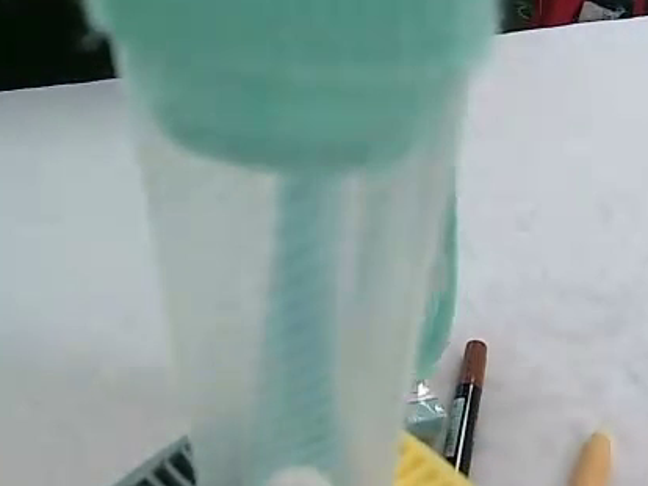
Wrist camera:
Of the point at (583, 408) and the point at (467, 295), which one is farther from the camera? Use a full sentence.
For the point at (467, 295) versus the point at (583, 408), the deeper object is the point at (467, 295).
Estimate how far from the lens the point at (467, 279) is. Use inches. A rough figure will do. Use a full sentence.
The point at (467, 279) sits 13 in from the camera.
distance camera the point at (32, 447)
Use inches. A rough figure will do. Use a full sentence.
From the lens, the point at (32, 447) is about 10 in away.
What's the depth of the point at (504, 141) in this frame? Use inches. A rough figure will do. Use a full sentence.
From the viewpoint of this photo, the point at (504, 141) is 17 in away.
